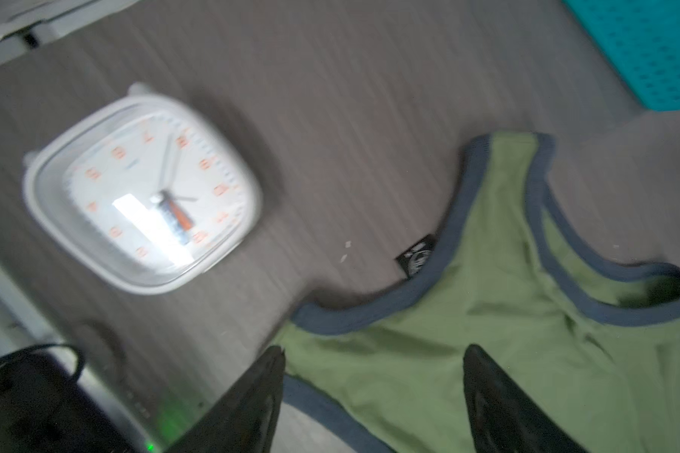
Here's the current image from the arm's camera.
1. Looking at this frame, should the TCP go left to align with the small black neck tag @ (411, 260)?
no
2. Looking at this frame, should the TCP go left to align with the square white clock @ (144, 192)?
yes
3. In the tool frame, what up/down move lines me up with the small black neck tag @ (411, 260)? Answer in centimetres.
In the end effector's frame, the vertical correction needed to align with the small black neck tag @ (411, 260) is 3.8 cm down.
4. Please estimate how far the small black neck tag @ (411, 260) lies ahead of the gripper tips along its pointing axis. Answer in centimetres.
Depth-wise, along the approach, the small black neck tag @ (411, 260) lies in front of the fingers by 11.6 cm.
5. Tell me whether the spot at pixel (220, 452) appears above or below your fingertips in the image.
In the image, the spot at pixel (220, 452) is below the fingertips.
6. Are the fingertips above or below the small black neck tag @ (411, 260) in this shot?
The fingertips appear below the small black neck tag @ (411, 260) in the shot.
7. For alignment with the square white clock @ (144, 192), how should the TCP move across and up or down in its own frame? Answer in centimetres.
To center the square white clock @ (144, 192) on the tool axis, the gripper moves 12.3 cm left and 3.7 cm up.
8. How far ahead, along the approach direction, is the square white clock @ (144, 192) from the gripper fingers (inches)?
The approach-axis offset between the TCP and the square white clock @ (144, 192) is 2.9 in.
